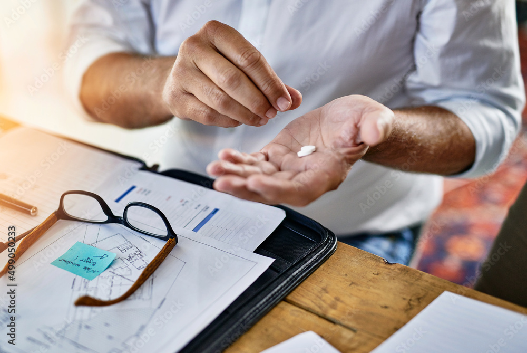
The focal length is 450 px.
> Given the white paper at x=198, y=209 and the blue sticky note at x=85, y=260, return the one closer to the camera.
the blue sticky note
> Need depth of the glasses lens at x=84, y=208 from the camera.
55.9 cm
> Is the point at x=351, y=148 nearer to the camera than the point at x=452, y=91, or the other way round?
the point at x=351, y=148
